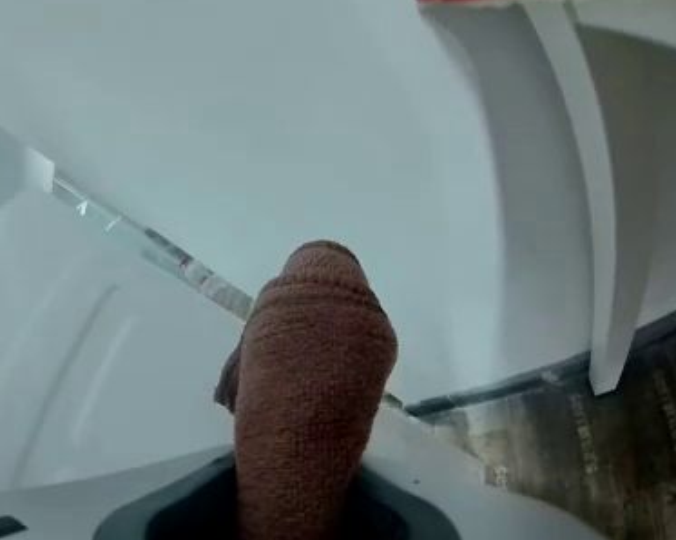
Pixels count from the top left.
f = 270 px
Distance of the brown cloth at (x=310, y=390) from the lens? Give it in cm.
It's about 5.4 centimetres away.

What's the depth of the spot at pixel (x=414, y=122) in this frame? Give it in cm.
The camera is 23.2 centimetres from the spot at pixel (x=414, y=122).

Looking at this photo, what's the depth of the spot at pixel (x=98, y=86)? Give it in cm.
It's about 18.6 centimetres away.

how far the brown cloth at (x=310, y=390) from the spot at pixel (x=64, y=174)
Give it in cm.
Best guess: 41.8 centimetres.

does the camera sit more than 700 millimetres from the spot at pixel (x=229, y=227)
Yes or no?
no

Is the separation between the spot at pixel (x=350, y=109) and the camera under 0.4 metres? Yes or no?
yes

